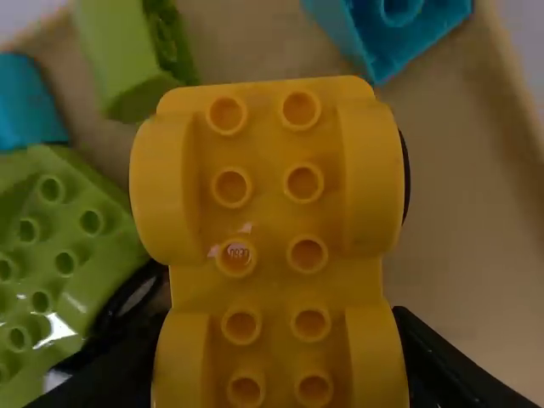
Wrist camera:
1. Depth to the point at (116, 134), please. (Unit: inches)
4.6 in
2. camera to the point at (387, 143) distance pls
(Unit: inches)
2.5 in
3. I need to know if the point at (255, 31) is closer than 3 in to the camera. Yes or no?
no
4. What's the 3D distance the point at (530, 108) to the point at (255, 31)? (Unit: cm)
9.2 cm
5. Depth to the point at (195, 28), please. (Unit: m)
0.113 m
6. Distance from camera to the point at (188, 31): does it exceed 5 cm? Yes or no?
yes
